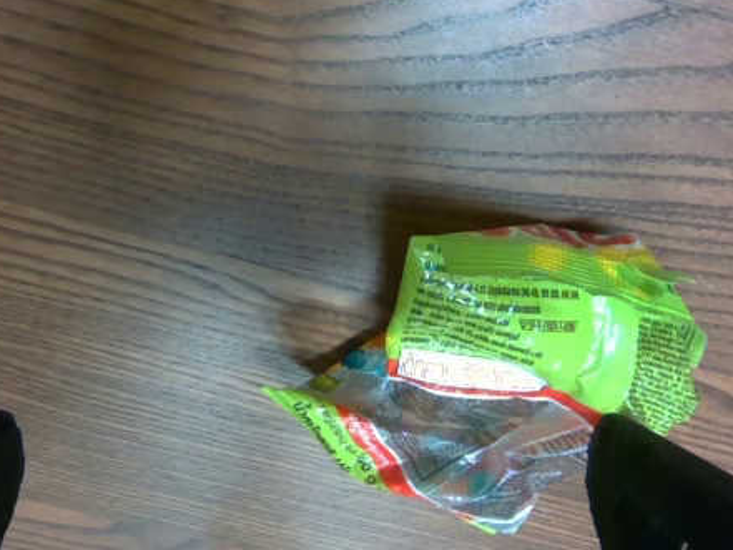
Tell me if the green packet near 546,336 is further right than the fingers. yes
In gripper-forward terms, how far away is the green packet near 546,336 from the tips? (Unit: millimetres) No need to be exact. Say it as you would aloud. sixty-four millimetres
